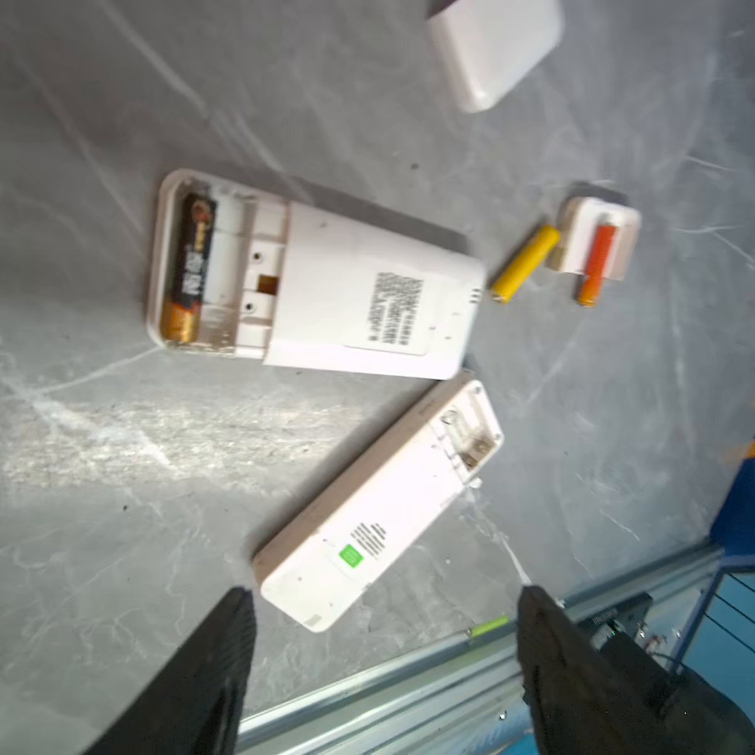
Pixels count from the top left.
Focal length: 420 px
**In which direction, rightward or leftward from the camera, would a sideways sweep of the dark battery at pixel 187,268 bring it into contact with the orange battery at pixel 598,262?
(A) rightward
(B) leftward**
(A) rightward

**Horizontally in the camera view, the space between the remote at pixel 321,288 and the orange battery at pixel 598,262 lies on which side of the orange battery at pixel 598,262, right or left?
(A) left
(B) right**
(A) left

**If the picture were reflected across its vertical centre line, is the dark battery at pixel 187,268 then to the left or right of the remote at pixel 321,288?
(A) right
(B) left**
(A) right

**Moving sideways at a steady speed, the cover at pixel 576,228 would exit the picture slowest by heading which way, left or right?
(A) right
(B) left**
(B) left

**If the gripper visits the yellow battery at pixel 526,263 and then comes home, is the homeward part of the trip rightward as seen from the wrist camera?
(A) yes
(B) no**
(B) no

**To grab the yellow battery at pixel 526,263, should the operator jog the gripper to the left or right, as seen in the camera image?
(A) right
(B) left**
(A) right

